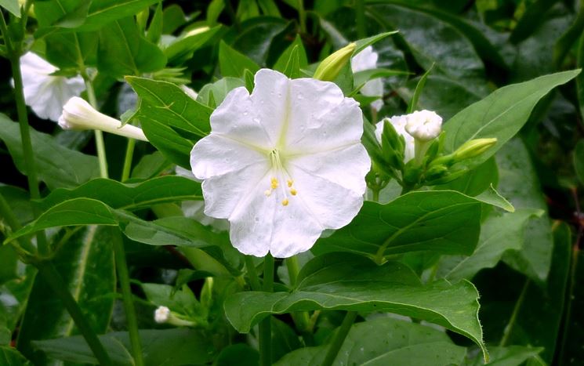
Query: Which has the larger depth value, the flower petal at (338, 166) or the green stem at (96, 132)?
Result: The green stem
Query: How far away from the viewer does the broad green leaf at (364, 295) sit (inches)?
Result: Around 7.5 inches
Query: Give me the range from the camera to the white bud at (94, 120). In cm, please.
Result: Around 22.6 centimeters
